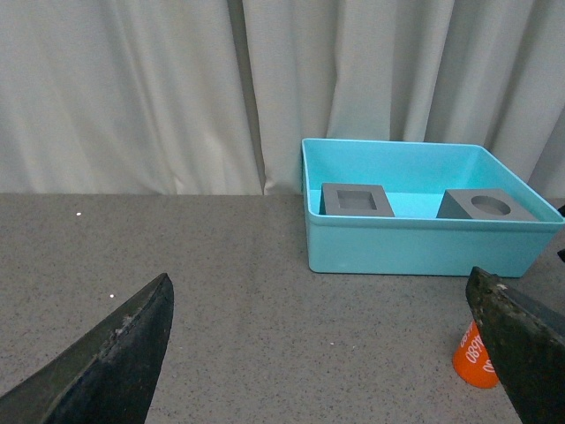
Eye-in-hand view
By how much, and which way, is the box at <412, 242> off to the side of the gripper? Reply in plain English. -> The lateral move that lines the hand up with the box at <412, 242> is 15.4 cm to the right.
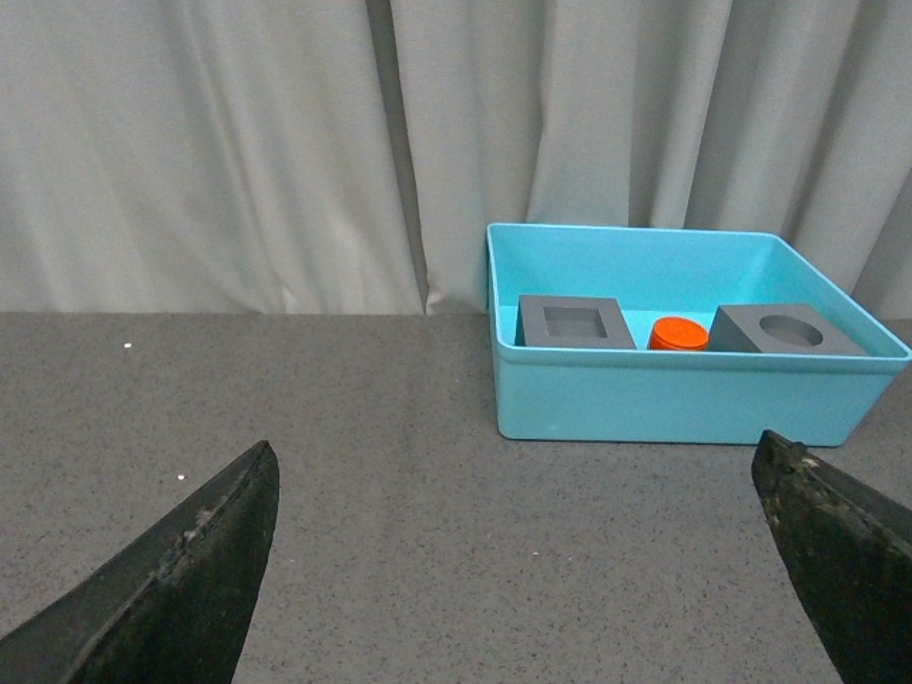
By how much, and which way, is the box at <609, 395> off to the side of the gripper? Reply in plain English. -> The lateral move that lines the hand up with the box at <609, 395> is 11.1 cm to the right.
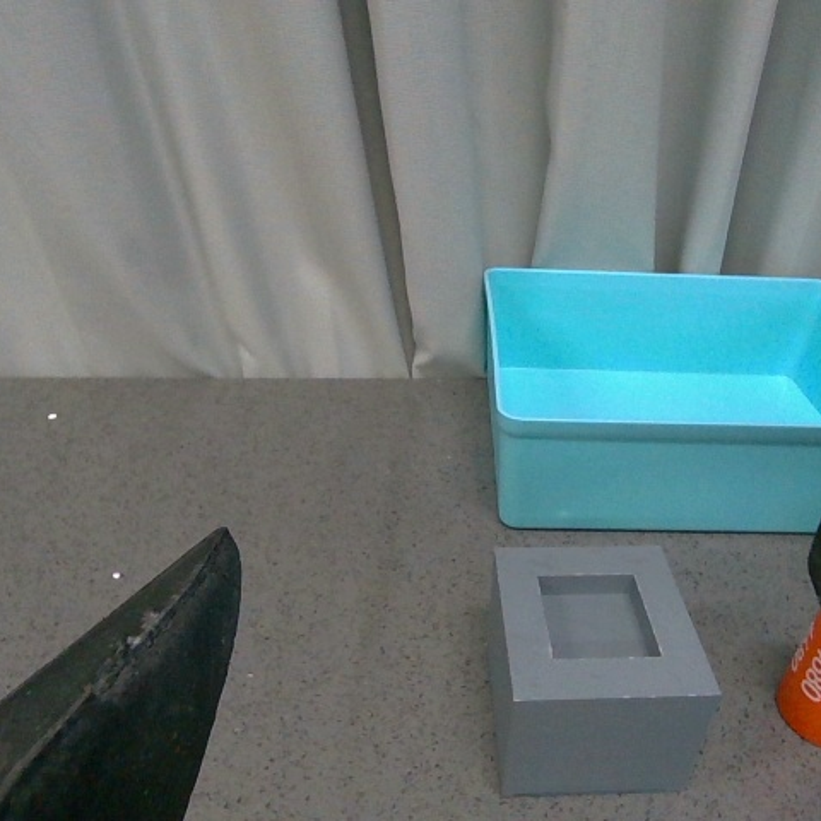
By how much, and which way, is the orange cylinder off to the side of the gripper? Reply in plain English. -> The lateral move that lines the hand up with the orange cylinder is 17.5 cm to the right.
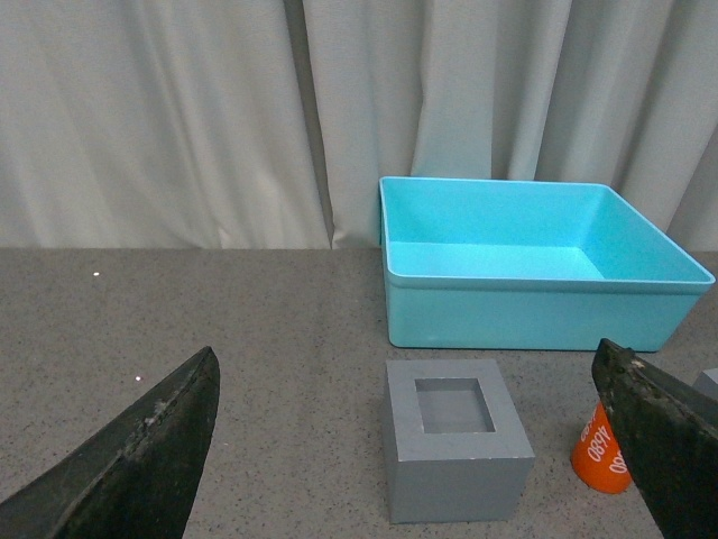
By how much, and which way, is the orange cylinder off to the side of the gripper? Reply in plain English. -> The lateral move that lines the hand up with the orange cylinder is 17.4 cm to the right.
